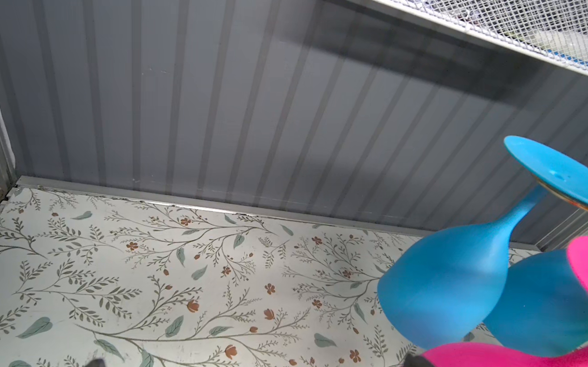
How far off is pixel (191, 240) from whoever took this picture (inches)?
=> 17.7 in
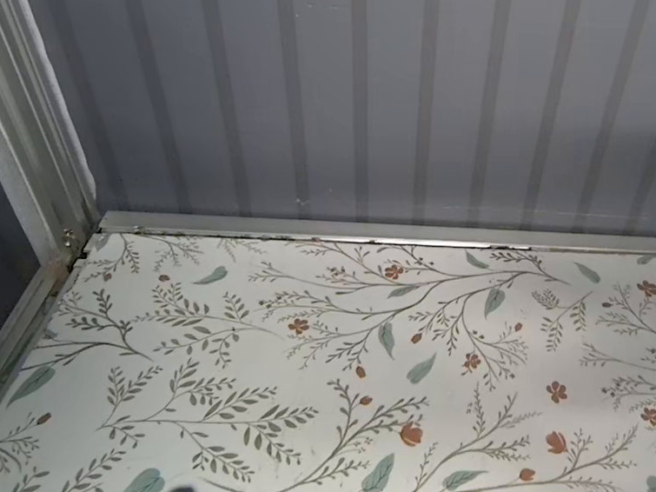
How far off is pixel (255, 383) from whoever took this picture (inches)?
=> 18.6 in
